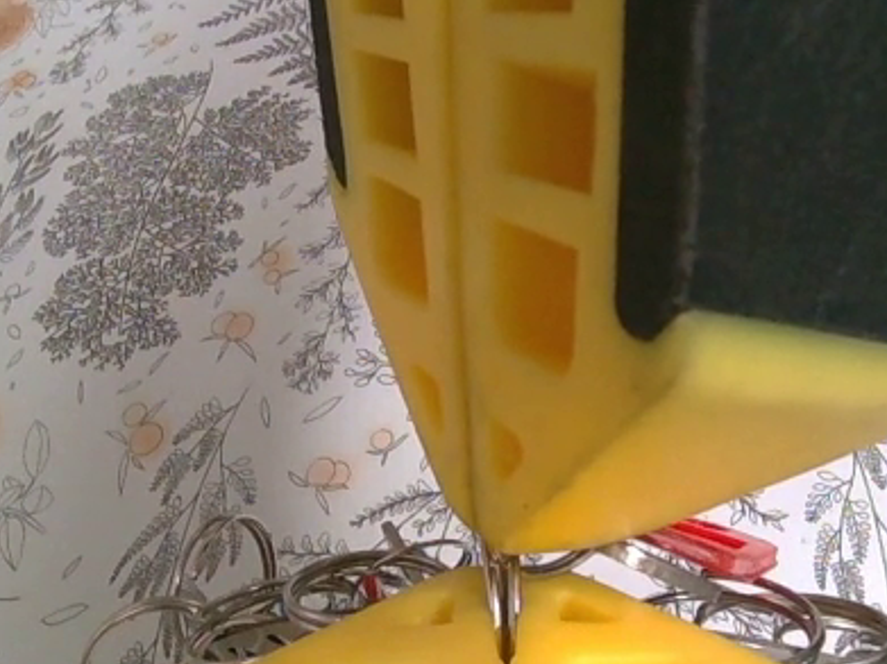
Depth-wise, along the approach, the red-tagged key located at (731,556) lies in front of the fingers by 10.2 cm.
The lateral shift required before the jaws line up with the red-tagged key located at (731,556) is 5.9 cm to the right.
